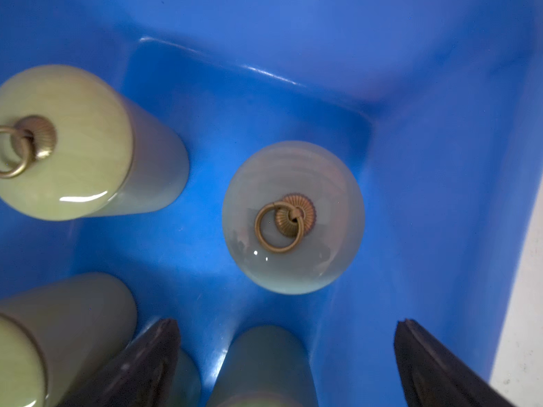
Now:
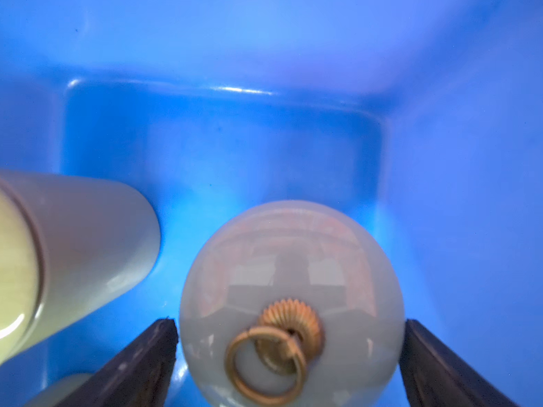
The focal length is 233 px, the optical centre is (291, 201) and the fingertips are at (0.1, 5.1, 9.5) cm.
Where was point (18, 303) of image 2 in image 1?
[111, 180]
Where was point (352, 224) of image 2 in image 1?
[343, 164]
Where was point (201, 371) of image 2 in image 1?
[234, 234]
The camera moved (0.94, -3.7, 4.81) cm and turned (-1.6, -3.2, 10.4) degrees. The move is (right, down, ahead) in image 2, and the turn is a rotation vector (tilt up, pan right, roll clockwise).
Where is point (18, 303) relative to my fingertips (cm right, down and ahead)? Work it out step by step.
In image 1: (111, 180)
Lens distortion: small
Without the rotation = (111, 180) rotated by (1.6, 3.2, -10.4) degrees = (129, 205)
Shift in x = 129 - 18 = 111 px
Pixels from centre = 129 - 291 = -162 px
Depth = (focal length * move right - pixels from centre * move ahead) / shift = (233 * 0.94 - (-162) * 4.81) / 111 = (219.02 - (-779.22)) / 111 = 998.24 / 111 = 9.0 cm
Right of the camera ≈ -10.6 cm
Down from the camera ≈ 3.7 cm
From the fingertips = (right, down, depth) - fingertips = (-10.6, 3.7, 9.0) - (0.1, 5.1, 9.5) = (-10.7, -1.4, -0.5) cm
Between the fingers? no
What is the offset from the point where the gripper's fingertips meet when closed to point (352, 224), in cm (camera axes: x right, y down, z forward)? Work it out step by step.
In image 1: (343, 164)
Lens distortion: small
Without the rotation = (343, 164) rotated by (1.6, 3.2, -10.4) degrees = (349, 147)
Shift in y = 147 - 224 = -77 px
Pixels from centre = 147 - 201 = -54 px
Depth = (focal length * move down - pixels from centre * move ahead) / shift = (233 * (-3.7) - (-54) * 4.81) / (-77) = (-862.1 - (-259.74)) / (-77) = -602.36 / (-77) = 7.8 cm
Right of the camera = (x - centre x) * depth / focal length = (352 - 291) * 7.8 / 233 = 2.0 cm
Down from the camera = (y - centre y) * depth / focal length = (224 - 201) * 7.8 / 233 = 0.8 cm
From the fingertips = (right, down, depth) - fingertips = (2.0, 0.8, 7.8) - (0.1, 5.1, 9.5) = (1.9, -4.3, -1.7) cm
Between the fingers? no
